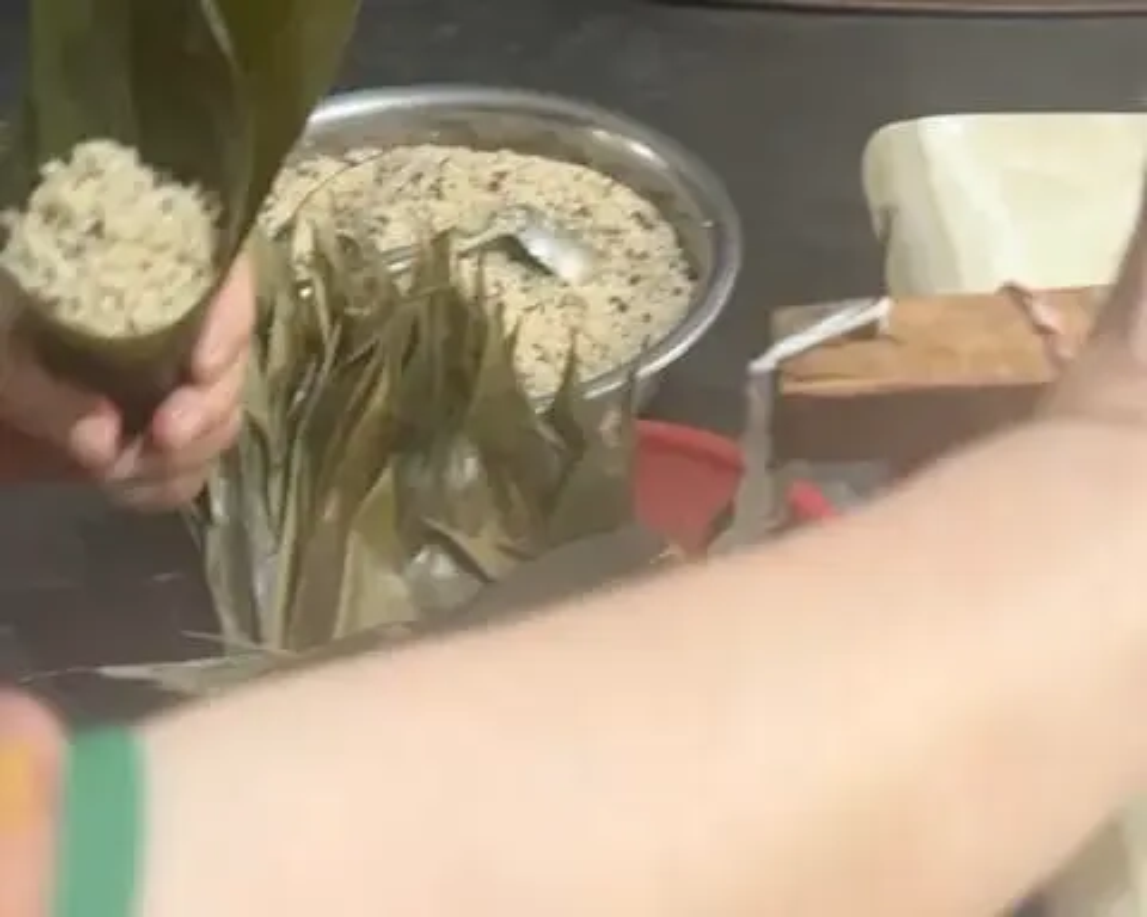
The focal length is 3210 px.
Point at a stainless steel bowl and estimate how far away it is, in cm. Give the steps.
Location: (562, 144)
Edge pixels: (338, 96), (739, 268)
Span in pixels = √((739 − 338)² + (268 − 96)²) = 436 px
Actual span ≈ 27.0 cm
Distance = focal length × actual span ÷ span in pixels = 3210 × 27.0 ÷ 436 = 198.8 cm
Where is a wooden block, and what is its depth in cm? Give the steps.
Location: (921, 378)
Edge pixels: (775, 421), (1090, 325)
Span in pixels = √((1090 − 775)² + (421 − 325)²) = 329 px
Actual span ≈ 15.4 cm
Distance = focal length × actual span ÷ span in pixels = 3210 × 15.4 ÷ 329 = 150.3 cm
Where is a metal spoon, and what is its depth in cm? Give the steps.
Location: (526, 239)
Edge pixels: (390, 249), (596, 254)
Span in pixels = √((596 − 390)² + (254 − 249)²) = 206 px
Actual span ≈ 12.2 cm
Distance = focal length × actual span ÷ span in pixels = 3210 × 12.2 ÷ 206 = 190.1 cm
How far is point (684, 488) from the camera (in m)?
1.651
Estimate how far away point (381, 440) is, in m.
1.616
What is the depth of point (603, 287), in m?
1.887
